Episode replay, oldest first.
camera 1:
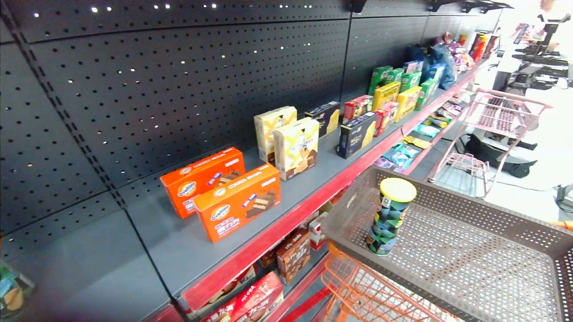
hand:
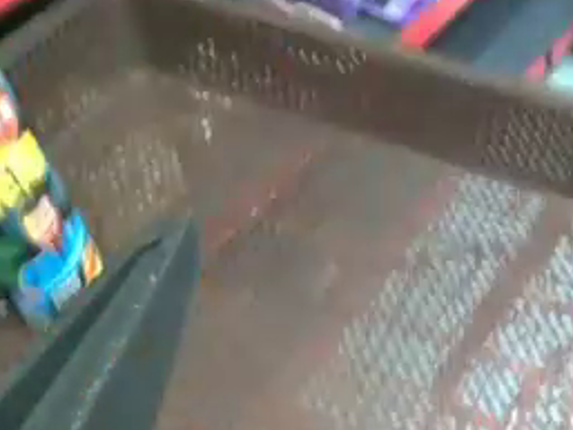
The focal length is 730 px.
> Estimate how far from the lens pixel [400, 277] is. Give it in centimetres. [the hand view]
51.8
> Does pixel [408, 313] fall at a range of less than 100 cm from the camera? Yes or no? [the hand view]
Yes
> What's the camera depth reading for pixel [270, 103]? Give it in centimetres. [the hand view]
64.6
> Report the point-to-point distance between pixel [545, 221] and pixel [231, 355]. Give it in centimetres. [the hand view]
24.7
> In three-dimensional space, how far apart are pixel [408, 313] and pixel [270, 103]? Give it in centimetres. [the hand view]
23.9
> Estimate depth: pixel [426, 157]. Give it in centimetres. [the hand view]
58.2
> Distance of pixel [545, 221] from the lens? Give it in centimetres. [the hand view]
52.6
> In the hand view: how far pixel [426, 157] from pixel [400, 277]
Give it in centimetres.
11.6
